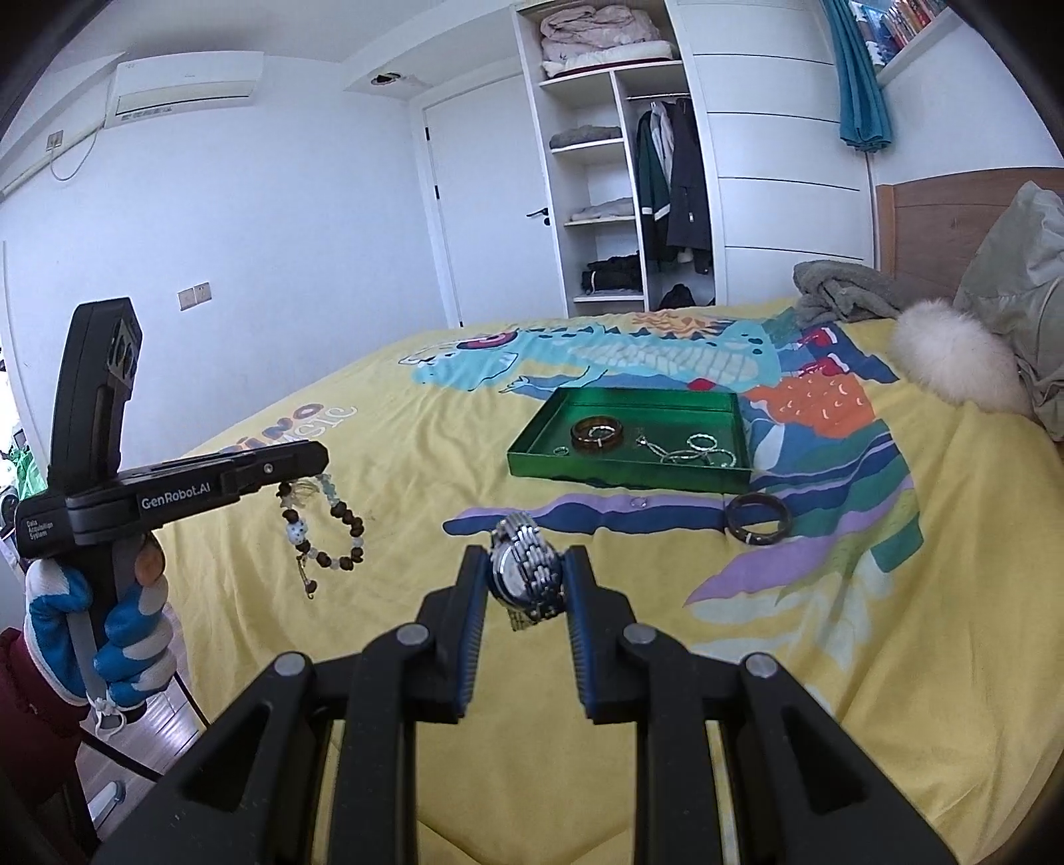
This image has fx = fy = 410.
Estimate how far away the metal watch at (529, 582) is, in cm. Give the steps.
Real size ≈ 3.2 cm
Opposite edges: (505, 517), (543, 620)
Apparent size = √((543 − 505)² + (620 − 517)²) = 110 px
Distance from the camera = focal length × real size / apparent size = 410 × 3.2 / 110 = 11.9 cm
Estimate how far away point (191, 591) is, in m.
0.380
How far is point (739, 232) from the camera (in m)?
1.322
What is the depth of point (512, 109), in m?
1.863
